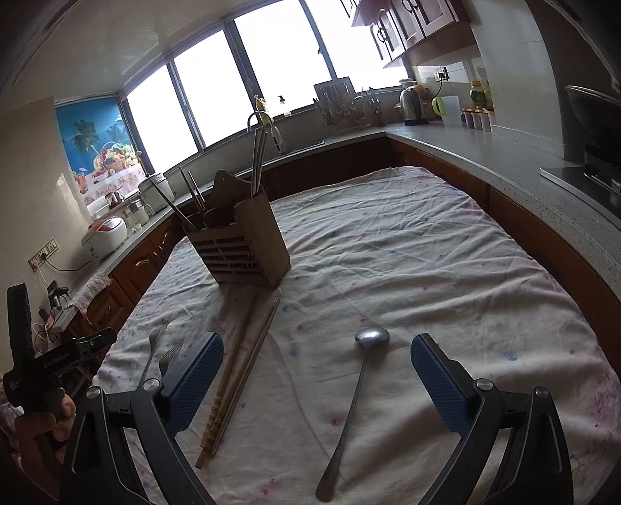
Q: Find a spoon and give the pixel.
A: x=358, y=382
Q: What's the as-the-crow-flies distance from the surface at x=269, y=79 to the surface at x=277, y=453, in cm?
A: 223.1 centimeters.
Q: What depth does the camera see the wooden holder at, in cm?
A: 31.5 centimeters.
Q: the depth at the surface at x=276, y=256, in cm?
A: 36.4 centimeters.
